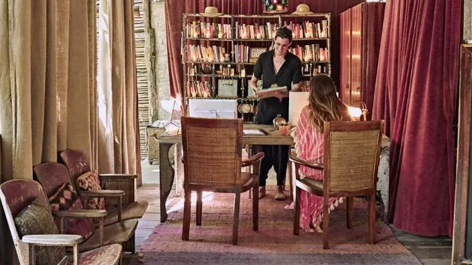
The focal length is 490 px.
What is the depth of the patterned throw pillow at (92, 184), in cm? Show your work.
Opposite edges: (88, 170), (97, 209)
Physical span: about 27.5 cm
Span in the image = sqrt((97 - 88)^2 + (209 - 170)^2) = 40 px
Distance from the camera = focal length * physical span / span in the image = 490 * 27.5 / 40 = 336.9 cm
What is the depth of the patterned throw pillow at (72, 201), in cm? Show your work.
Opposite edges: (57, 187), (86, 240)
Physical span: about 37.7 cm
Span in the image = sqrt((86 - 57)^2 + (240 - 187)^2) = 60 px
Distance from the camera = focal length * physical span / span in the image = 490 * 37.7 / 60 = 307.9 cm
